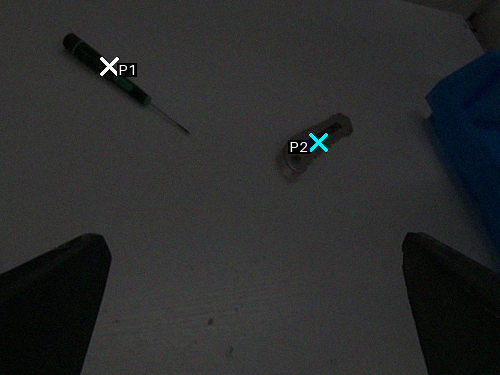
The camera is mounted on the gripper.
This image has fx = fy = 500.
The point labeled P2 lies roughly 15.5 in from the fingertips.
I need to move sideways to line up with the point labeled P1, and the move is 5.8 in to the left.
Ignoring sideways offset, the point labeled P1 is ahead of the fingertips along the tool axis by 12.0 in.
